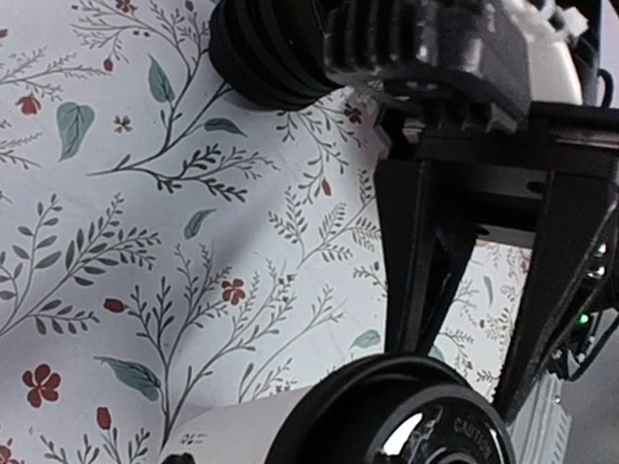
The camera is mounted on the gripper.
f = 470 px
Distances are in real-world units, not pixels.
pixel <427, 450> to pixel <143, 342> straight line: 136mm.
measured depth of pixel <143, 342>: 196mm.
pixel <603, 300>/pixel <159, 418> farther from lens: Pixel <603, 300>.
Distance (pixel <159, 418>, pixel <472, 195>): 161mm.
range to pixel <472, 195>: 178mm.
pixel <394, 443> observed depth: 100mm.
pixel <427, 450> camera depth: 106mm.
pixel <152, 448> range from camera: 181mm.
